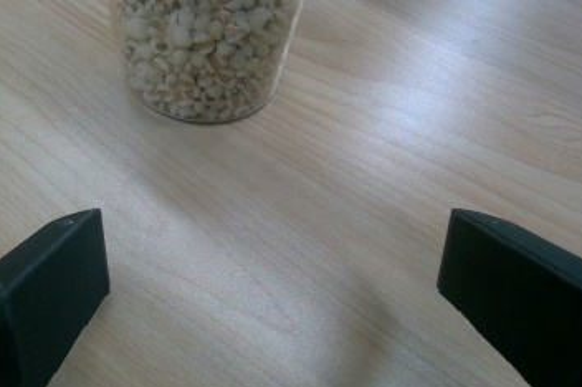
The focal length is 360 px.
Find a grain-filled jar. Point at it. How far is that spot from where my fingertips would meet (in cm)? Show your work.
Where the fingertips would meet: at (270, 226), depth ≈ 11.2 cm
Grain-filled jar: at (202, 47), depth ≈ 11.0 cm
Forward = object depth - fingertip depth = 11.0 - 11.2 = -0.2 cm
Right of the fingertips ≈ -2.1 cm
Down from the fingertips ≈ -5.5 cm
Distance = √(forward² + right² + down²) = √((-0.2)² + (-2.1)² + (-5.5)²) = 5.9 cm
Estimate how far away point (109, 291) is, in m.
0.103
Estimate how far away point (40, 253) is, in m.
0.063
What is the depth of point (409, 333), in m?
0.110
